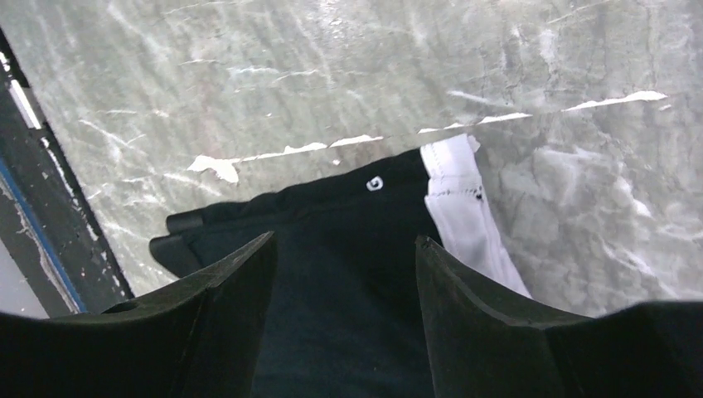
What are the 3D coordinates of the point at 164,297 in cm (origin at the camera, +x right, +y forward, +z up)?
(-4.4, 8.2, -2.3)

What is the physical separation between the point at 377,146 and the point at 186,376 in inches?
4.46

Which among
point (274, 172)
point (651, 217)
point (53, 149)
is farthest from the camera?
point (53, 149)

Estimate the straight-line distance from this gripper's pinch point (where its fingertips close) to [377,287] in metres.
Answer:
0.04

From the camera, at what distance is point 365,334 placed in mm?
193

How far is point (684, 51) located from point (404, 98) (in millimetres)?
91

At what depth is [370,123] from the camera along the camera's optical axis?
15.6 cm

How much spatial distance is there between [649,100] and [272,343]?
0.22m

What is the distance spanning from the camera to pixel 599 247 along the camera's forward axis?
0.14m

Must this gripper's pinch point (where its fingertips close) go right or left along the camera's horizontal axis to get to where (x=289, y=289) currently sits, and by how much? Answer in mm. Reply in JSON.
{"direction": "left", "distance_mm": 32}

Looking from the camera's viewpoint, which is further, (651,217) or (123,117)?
(123,117)

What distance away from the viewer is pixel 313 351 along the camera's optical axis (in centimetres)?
21.3

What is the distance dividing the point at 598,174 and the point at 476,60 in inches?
2.46

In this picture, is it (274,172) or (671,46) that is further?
(274,172)

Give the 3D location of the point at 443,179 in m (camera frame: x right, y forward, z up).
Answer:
(0.033, 0.140, 0.007)

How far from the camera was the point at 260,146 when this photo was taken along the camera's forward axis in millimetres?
180

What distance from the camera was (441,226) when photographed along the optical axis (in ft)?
0.47

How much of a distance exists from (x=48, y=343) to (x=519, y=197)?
0.15 metres

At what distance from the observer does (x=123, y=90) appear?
0.20m

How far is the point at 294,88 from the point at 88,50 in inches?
5.02

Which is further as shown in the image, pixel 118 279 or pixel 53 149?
pixel 118 279

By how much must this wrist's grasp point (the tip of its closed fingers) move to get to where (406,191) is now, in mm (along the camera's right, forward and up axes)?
(26, 3, 21)

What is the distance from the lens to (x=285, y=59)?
6.22 inches

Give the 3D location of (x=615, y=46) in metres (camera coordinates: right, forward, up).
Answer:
(0.085, 0.117, 0.050)

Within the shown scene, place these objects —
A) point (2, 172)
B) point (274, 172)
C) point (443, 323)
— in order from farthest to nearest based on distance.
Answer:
point (2, 172) → point (274, 172) → point (443, 323)

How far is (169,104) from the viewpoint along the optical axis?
0.623 ft

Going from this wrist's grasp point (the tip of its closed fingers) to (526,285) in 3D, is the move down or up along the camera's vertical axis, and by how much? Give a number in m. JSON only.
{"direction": "down", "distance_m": 0.021}
